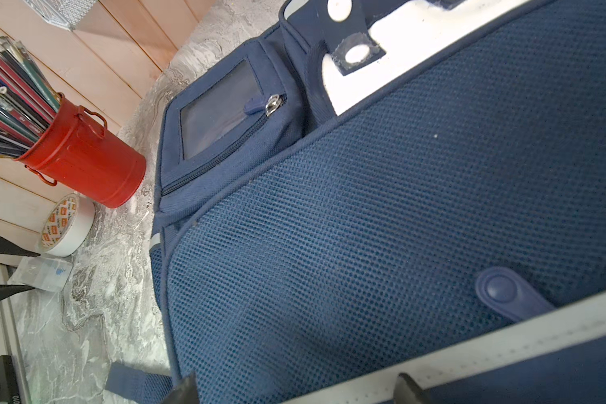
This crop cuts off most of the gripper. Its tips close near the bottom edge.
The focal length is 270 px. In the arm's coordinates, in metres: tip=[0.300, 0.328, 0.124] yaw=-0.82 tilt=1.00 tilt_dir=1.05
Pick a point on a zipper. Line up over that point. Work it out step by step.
Zipper: pixel (274, 103)
Going straight down, the gripper lands at: (307, 387)
Gap right in the picture ≈ -0.016 m
Gap up in the picture ≈ 0.153 m
Picture right, in the arm's axes = (cos(yaw), sin(yaw)) = (cos(-0.82), sin(-0.82)) = (0.682, -0.731)
Picture up, in the arm's axes = (-sin(yaw), cos(yaw)) = (0.731, 0.682)
Move = gap right · picture right + gap up · picture up = -0.016 · (0.682, -0.731) + 0.153 · (0.731, 0.682) = (0.101, 0.116) m
Goal = tip + move = (0.300, 0.328) + (0.101, 0.116) = (0.401, 0.444) m
Length of the move = √(0.101² + 0.116²) = 0.154 m
Already lined up (within 0.02 m)? 0.154 ≥ 0.02, so no
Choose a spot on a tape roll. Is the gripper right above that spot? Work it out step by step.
Tape roll: pixel (66, 228)
Going straight down, the gripper lands at: (307, 387)
Gap right in the picture ≈ -0.396 m
Gap up in the picture ≈ 0.190 m
Picture right, in the arm's axes = (cos(yaw), sin(yaw)) = (cos(-0.82), sin(-0.82)) = (0.682, -0.731)
Picture up, in the arm's axes = (-sin(yaw), cos(yaw)) = (0.731, 0.682)
Move = gap right · picture right + gap up · picture up = -0.396 · (0.682, -0.731) + 0.190 · (0.731, 0.682) = (-0.131, 0.419) m
Goal = tip + move = (0.300, 0.328) + (-0.131, 0.419) = (0.169, 0.747) m
Length of the move = √((-0.131)² + 0.419²) = 0.439 m
Lined up (within 0.02 m)? 0.439 ≥ 0.02, so no
